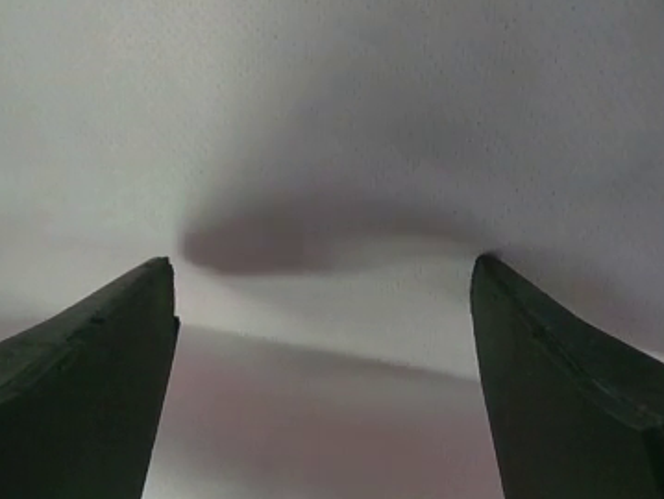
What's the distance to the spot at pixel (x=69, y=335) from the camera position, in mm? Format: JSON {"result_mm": 103}
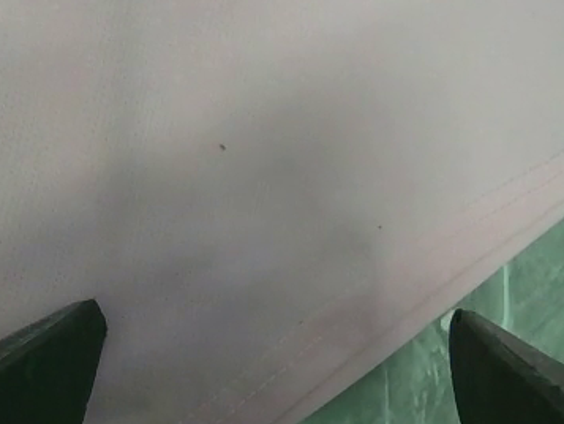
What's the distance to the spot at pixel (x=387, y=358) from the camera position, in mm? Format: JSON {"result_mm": 190}
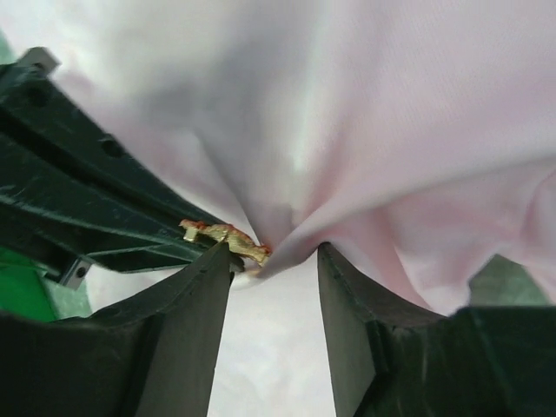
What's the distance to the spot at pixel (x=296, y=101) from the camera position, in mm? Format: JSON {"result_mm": 190}
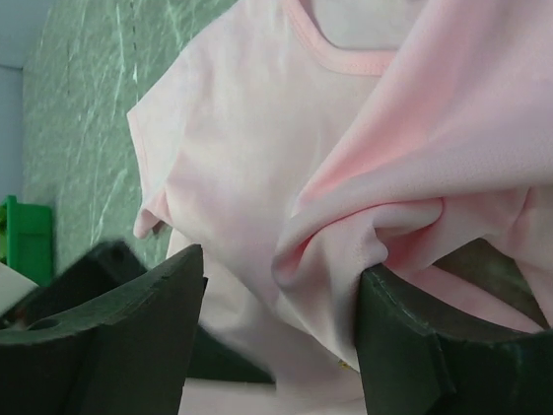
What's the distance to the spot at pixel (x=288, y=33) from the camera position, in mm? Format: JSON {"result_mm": 273}
